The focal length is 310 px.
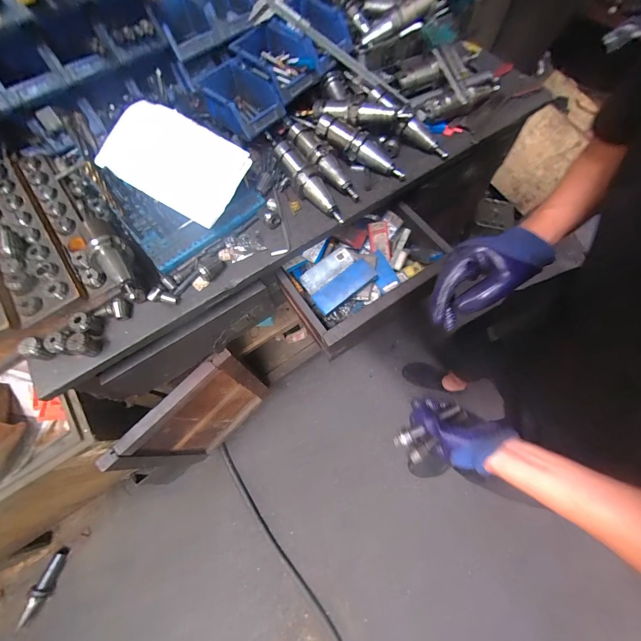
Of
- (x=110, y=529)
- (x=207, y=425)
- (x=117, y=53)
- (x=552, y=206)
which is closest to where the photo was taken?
(x=552, y=206)

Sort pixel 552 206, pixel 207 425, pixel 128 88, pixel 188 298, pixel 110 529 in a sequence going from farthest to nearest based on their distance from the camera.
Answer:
1. pixel 110 529
2. pixel 207 425
3. pixel 128 88
4. pixel 188 298
5. pixel 552 206

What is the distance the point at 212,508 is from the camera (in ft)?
3.542

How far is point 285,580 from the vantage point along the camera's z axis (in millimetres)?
991

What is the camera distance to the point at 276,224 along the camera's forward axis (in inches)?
22.39

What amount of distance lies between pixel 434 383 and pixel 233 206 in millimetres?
1004

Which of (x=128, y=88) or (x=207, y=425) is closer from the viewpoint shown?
(x=128, y=88)

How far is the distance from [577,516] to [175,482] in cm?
116.9

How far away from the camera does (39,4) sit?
1.584ft

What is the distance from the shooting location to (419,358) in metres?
1.262

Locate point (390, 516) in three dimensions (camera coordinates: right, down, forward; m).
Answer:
(0.249, 0.702, 1.096)

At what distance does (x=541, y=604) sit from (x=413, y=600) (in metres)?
0.409

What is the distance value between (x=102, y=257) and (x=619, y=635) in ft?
5.569

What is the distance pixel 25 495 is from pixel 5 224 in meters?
0.494

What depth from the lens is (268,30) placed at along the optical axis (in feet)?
1.991

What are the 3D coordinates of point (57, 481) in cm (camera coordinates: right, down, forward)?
(-53.2, 32.6, 62.0)

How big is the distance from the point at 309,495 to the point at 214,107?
3.840 ft

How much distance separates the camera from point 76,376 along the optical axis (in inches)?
18.52

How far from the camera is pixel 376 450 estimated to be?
1.162 metres

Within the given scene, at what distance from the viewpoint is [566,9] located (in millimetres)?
1004

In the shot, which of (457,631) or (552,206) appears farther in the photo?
(457,631)

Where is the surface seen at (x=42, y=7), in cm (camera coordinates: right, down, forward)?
(-44.2, -49.9, 48.7)

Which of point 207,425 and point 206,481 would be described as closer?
point 207,425
